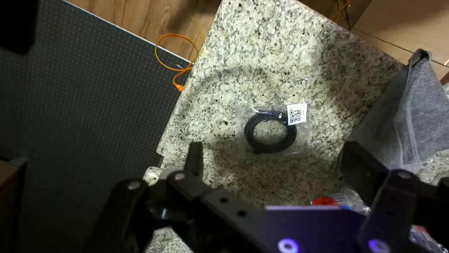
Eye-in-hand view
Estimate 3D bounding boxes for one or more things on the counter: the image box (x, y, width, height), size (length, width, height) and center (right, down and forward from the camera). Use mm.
clear plastic bag: [235, 102, 76, 57], [186, 160, 32], [127, 20, 664] mm

